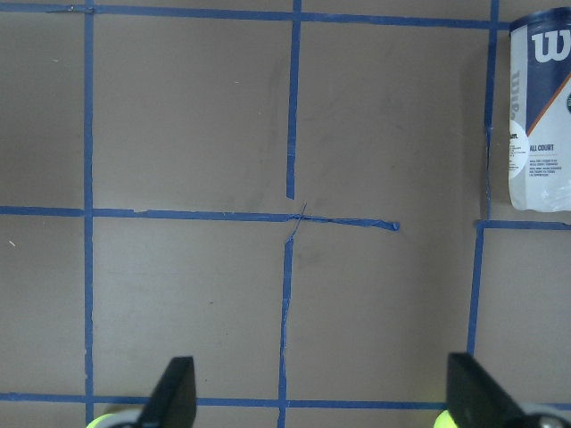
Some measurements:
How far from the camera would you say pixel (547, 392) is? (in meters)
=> Relative to the camera, pixel (547, 392) sits at a depth of 0.539 m.
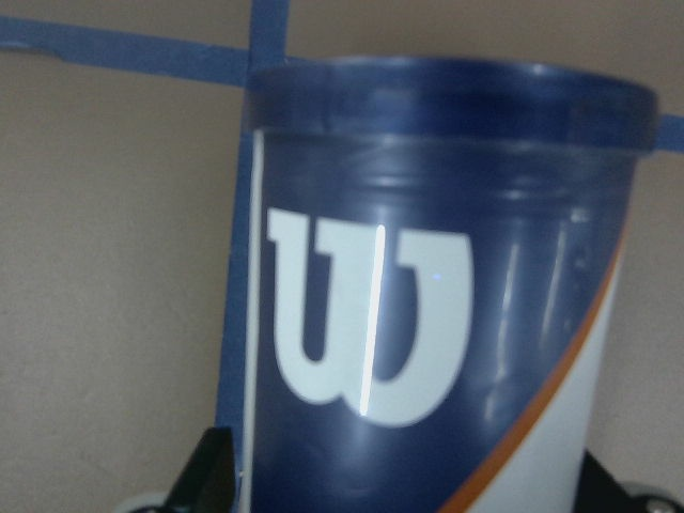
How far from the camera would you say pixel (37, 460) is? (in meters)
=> Relative to the camera, pixel (37, 460) sits at a depth of 0.160 m.
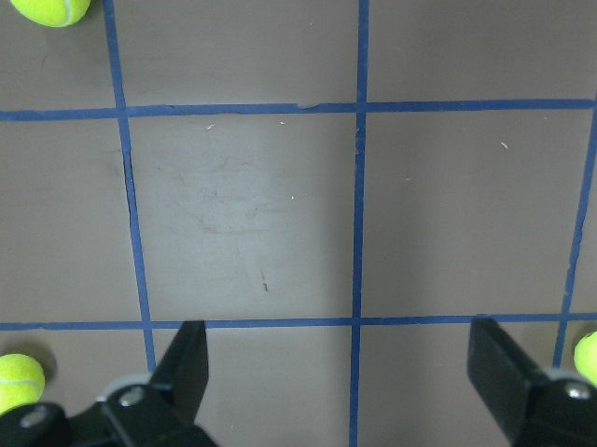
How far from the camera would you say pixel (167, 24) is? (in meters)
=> Relative to the camera, pixel (167, 24) sits at a depth of 0.414 m.
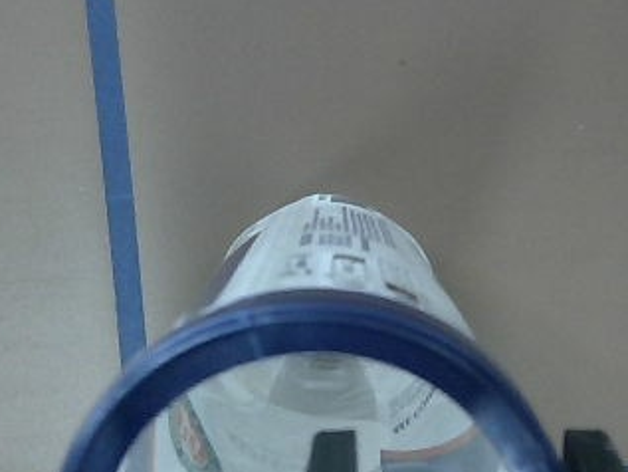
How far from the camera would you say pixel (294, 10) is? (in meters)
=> Relative to the camera, pixel (294, 10) sits at a depth of 0.331 m.
